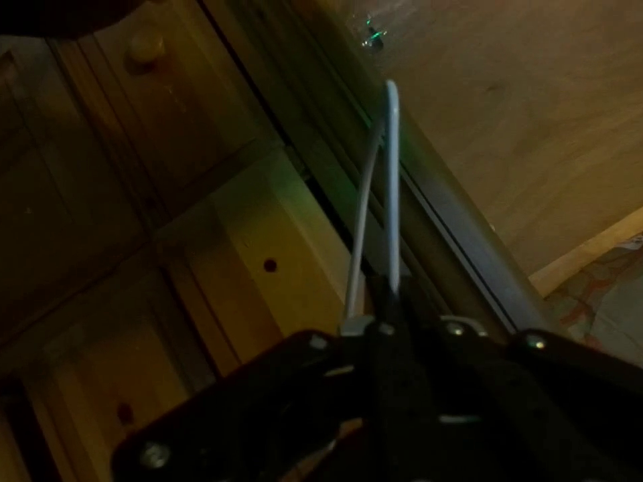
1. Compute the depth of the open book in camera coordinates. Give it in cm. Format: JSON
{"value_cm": null}
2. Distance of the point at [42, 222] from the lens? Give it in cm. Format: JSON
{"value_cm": 59.2}
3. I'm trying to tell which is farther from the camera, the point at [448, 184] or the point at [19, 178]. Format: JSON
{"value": "point at [19, 178]"}
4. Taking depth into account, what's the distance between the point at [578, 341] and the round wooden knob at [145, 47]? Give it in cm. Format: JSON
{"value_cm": 63.5}
